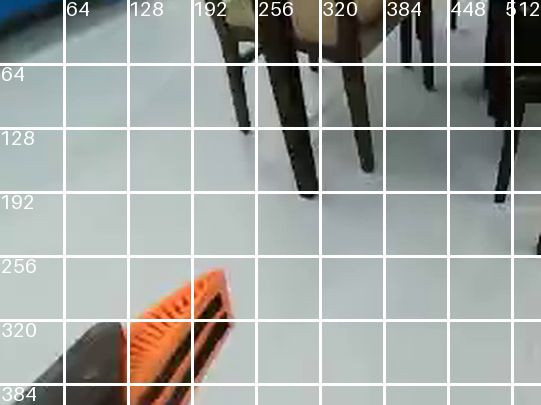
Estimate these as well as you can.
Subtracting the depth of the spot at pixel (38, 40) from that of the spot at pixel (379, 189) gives -1.20 m.
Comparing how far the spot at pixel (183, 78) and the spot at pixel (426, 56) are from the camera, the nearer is the spot at pixel (426, 56).
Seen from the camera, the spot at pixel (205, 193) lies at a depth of 1.51 m.
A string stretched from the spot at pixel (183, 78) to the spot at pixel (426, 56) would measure 0.99 m.
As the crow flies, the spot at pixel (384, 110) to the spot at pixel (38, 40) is 1.74 m.
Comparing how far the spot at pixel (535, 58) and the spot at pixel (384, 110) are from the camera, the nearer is the spot at pixel (535, 58).
